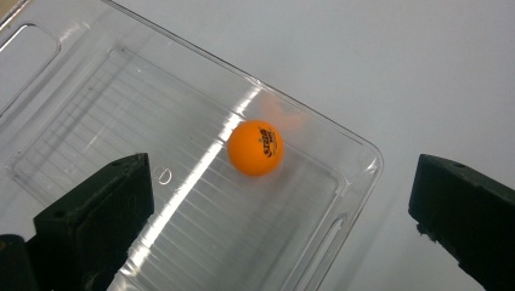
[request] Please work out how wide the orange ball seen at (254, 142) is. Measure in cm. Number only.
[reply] 3.8
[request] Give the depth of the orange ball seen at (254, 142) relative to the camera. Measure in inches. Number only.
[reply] 6.8
